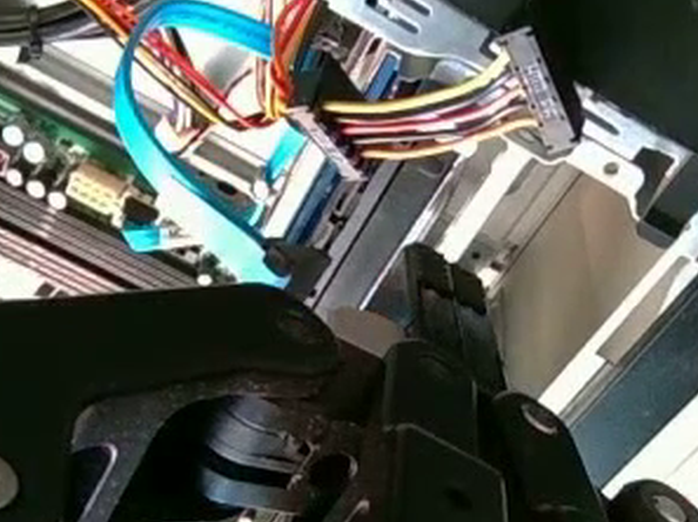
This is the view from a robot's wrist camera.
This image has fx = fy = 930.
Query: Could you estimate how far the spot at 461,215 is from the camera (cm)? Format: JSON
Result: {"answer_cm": 22.2}
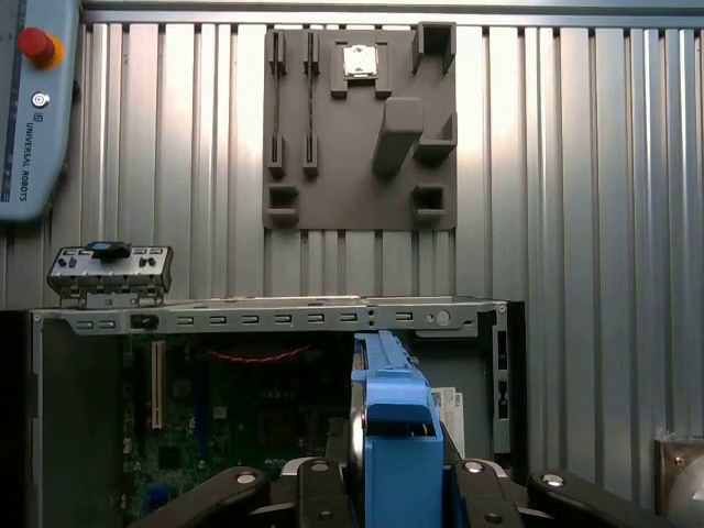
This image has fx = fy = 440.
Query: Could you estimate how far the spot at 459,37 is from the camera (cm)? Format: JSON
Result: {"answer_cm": 48.0}
